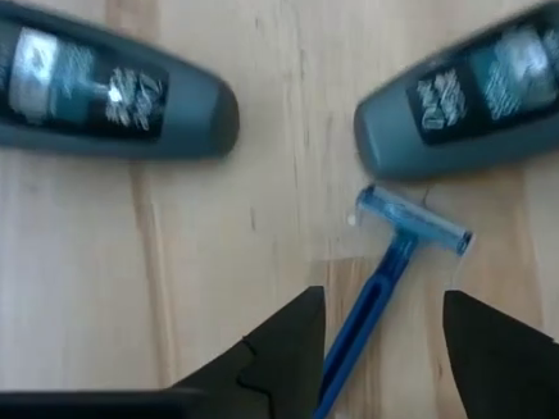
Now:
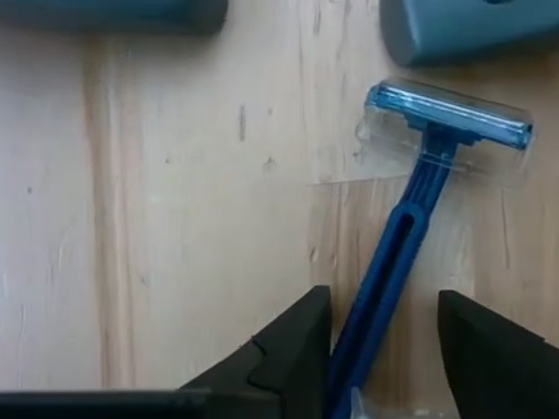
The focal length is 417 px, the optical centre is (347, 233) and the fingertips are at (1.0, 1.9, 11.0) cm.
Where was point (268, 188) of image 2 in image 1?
[274, 265]
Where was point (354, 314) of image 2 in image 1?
[333, 351]
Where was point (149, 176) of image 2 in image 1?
[186, 254]
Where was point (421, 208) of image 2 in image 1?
[388, 279]
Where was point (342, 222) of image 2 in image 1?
[330, 289]
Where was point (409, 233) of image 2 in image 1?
[378, 298]
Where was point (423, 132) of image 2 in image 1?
[394, 227]
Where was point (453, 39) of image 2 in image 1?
[405, 167]
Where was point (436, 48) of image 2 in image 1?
[394, 171]
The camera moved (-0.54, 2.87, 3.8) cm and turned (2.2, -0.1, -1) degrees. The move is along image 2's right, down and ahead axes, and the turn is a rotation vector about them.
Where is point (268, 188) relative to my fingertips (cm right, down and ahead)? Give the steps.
In image 1: (274, 265)
Lens distortion: small
Corrected for the turn = (274, 265) rotated by (-2.2, 0.1, 1) degrees = (274, 280)
Disparity in y = 280 − 188 = 92 px
Pixels from centre = 280 − 233 = 47 px
Depth = (focal length × move down − pixels from centre × move ahead) / disparity = (417 × 2.87 − 47 × 3.8) / 92 = (1196.79 − 178.6) / 92 = 1018.19 / 92 = 11.1 cm
Right of the camera = (x − centre x) × depth / focal length = (268 − 347) × 11.1 / 417 = -2.1 cm
Down from the camera = (y − centre y) × depth / focal length = (188 − 233) × 11.1 / 417 = -1.2 cm
From the fingertips = (right, down, depth) − fingertips = (-2.1, -1.2, 11.1) − (1.0, 1.9, 11.0) = (-3.1, -3.1, 0.1) cm
Between the fingers? no
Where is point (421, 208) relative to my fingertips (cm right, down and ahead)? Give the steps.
In image 1: (388, 279)
Lens distortion: small
Corrected for the turn = (388, 279) rotated by (-2.2, 0.1, 1) degrees = (388, 296)
Disparity in y = 296 − 208 = 88 px
Pixels from centre = 296 − 233 = 63 px
Depth = (focal length × move down − pixels from centre × move ahead) / disparity = (417 × 2.87 − 63 × 3.8) / 88 = (1196.79 − 239.4) / 88 = 957.39 / 88 = 10.9 cm
Right of the camera = (x − centre x) × depth / focal length = (421 − 347) × 10.9 / 417 = 1.9 cm
Down from the camera = (y − centre y) × depth / focal length = (208 − 233) × 10.9 / 417 = -0.7 cm
From the fingertips = (right, down, depth) − fingertips = (1.9, -0.7, 10.9) − (1.0, 1.9, 11.0) = (0.9, -2.6, -0.1) cm
Between the fingers? no
